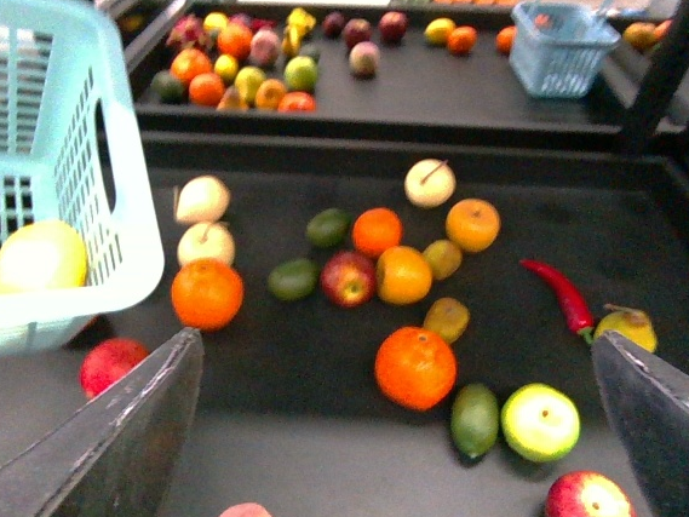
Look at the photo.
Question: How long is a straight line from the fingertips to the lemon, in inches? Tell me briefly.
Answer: Approximately 14.6 inches.

